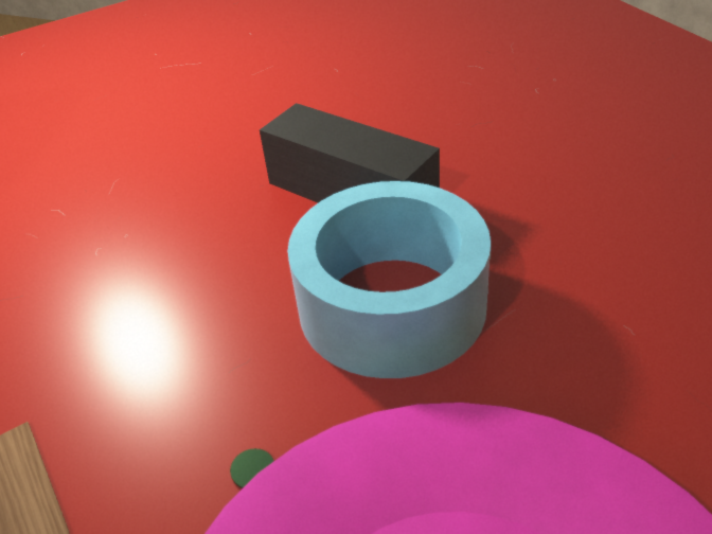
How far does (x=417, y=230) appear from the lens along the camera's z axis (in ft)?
1.397

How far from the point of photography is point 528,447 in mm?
329

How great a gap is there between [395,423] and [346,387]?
4.5 centimetres

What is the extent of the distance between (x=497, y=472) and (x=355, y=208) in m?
0.164

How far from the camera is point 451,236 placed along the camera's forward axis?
40.5 cm

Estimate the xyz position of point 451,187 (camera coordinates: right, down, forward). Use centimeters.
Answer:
(6.4, -5.3, 49.6)

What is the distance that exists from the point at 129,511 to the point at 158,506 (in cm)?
1.3

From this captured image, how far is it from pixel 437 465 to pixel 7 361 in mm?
249

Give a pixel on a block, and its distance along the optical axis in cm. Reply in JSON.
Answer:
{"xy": [340, 155], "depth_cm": 45.6}

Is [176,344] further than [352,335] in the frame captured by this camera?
Yes

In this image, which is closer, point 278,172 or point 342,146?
point 342,146

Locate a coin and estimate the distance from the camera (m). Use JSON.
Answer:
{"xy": [249, 465], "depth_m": 0.346}

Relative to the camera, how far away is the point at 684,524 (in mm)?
298

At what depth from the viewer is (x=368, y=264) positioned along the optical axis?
0.446 meters

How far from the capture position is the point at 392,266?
0.443 meters

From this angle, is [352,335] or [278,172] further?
[278,172]

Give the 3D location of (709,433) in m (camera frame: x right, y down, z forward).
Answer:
(0.160, 0.076, 0.345)

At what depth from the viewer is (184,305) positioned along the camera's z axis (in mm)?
432

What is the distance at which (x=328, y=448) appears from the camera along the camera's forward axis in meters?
0.334
